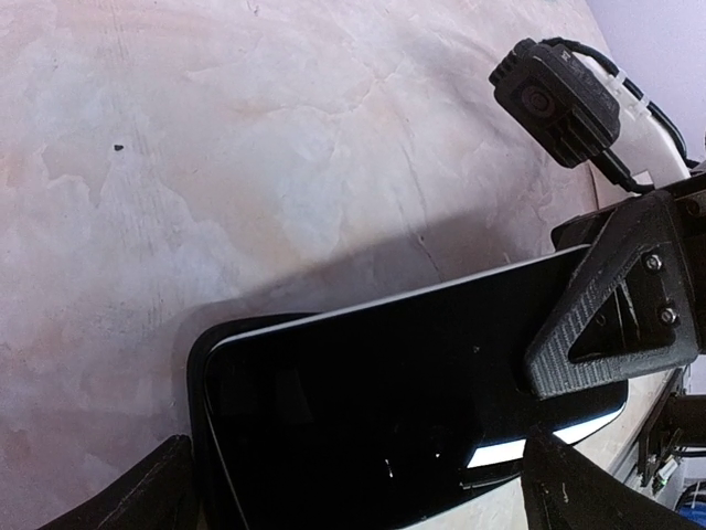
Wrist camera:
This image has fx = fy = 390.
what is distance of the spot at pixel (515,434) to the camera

Looks like 110 mm.

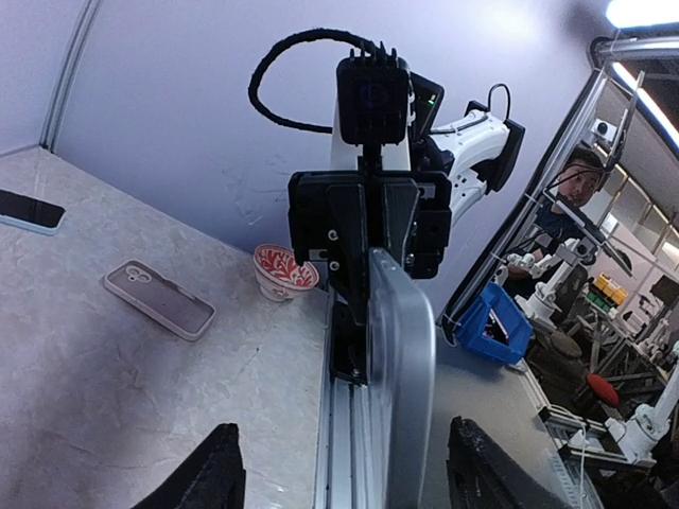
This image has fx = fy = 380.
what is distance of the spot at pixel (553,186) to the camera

Looks like 694 mm.

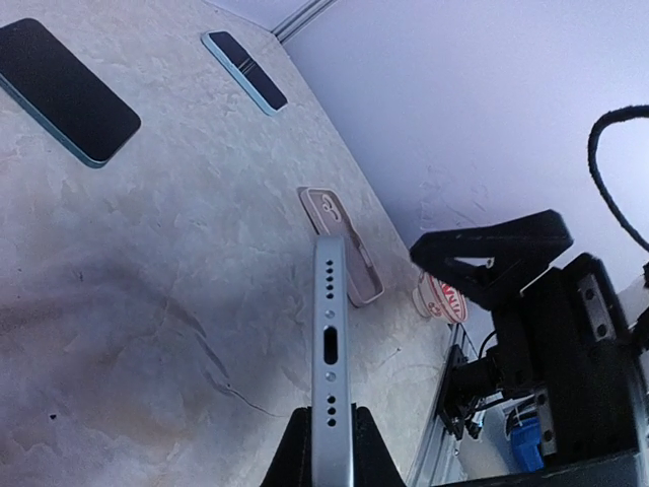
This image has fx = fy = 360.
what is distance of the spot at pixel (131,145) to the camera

Looks like 239 mm.

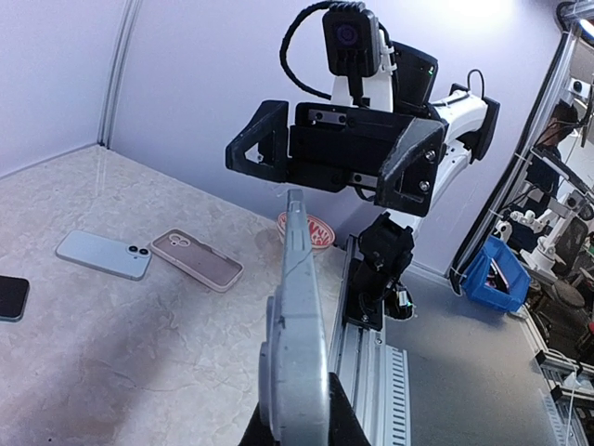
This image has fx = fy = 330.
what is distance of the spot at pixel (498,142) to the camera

Looks like 631 mm.

